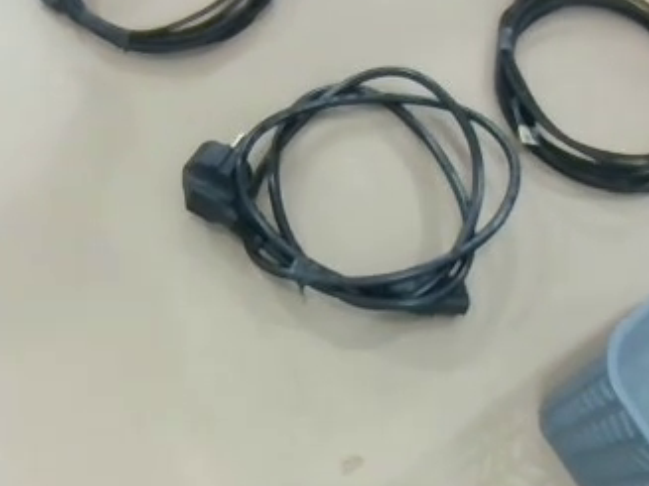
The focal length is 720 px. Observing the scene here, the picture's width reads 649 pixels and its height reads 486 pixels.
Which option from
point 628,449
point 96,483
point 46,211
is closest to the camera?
point 628,449

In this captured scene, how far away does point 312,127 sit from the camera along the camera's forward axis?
445mm

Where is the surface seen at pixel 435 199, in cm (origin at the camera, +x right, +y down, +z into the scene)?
(6.6, -2.7, 42.9)

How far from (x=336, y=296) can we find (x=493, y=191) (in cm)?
12.5

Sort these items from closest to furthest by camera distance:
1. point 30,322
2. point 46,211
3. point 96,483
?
point 96,483
point 30,322
point 46,211

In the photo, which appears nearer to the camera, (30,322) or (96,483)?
(96,483)

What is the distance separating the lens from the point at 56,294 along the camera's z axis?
40.2 cm

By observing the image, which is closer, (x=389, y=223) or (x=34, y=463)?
(x=34, y=463)

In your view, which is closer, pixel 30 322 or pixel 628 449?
pixel 628 449

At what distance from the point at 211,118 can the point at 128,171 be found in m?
0.061

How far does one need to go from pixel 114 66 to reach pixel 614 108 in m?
0.335

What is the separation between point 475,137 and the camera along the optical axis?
40.2 centimetres

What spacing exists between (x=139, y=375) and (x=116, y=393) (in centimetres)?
1.7

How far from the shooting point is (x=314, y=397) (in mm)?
383

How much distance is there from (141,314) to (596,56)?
34.8 cm

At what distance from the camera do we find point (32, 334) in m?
0.393

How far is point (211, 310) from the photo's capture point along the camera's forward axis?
1.311ft

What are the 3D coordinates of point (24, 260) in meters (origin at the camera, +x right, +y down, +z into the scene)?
(-0.180, 0.007, 0.409)

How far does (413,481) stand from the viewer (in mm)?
367

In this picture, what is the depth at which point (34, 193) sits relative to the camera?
426mm

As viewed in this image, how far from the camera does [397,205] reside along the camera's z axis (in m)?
0.426

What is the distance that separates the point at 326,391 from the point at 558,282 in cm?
15.1

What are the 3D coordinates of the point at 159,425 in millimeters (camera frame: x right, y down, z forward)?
(-90, 97, 375)
